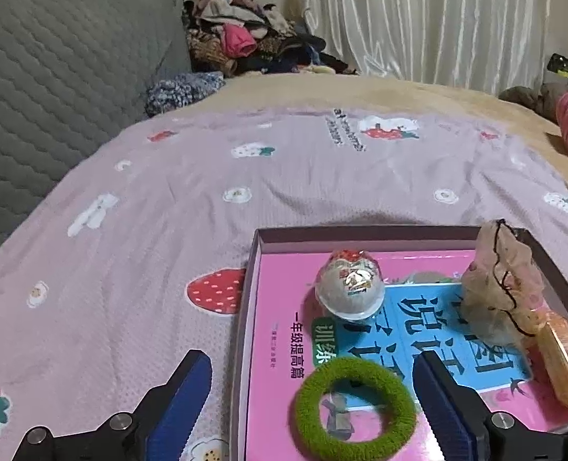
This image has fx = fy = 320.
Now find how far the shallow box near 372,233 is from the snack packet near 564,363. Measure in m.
Roughly 0.216 m.
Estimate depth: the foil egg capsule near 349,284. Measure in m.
Roughly 0.223 m.
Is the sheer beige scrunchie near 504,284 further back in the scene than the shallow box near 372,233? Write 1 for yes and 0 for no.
0
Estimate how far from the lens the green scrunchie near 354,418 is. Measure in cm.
Roughly 18.4 cm.
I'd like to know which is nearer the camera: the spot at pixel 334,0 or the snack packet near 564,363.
The snack packet near 564,363.
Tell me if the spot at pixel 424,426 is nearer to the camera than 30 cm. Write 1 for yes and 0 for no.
1
